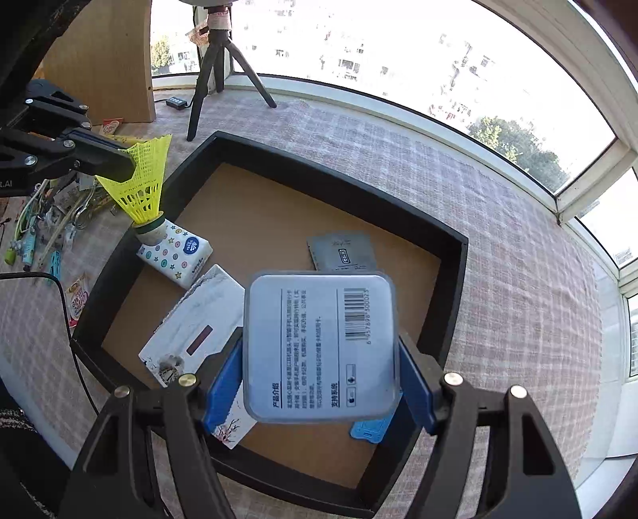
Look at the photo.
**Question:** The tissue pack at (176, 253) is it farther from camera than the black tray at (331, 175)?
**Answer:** No

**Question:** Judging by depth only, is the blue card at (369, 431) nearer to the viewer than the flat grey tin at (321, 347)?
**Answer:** No

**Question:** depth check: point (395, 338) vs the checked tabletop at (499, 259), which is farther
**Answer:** The checked tabletop at (499, 259)

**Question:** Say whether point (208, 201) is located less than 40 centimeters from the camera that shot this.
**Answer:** Yes

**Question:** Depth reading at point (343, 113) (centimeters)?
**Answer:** Approx. 38.6 centimeters

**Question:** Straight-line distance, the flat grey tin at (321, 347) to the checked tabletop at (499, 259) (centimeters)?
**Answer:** Approx. 35.7 centimeters

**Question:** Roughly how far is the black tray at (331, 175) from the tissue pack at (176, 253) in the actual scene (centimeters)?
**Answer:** Approx. 18.3 centimeters

